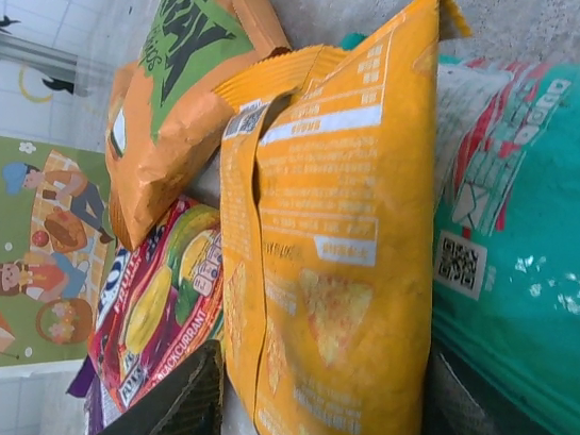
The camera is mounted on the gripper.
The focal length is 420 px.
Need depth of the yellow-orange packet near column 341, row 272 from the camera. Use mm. Its depth is about 86mm.
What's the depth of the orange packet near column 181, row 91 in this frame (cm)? I'd say 19.9cm.
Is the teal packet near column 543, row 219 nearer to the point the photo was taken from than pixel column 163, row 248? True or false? true
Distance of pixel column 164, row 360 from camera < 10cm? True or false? false
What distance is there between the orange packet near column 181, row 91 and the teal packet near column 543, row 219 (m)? They're about 0.169m apart.
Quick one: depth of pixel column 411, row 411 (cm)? I'd say 7.9cm.
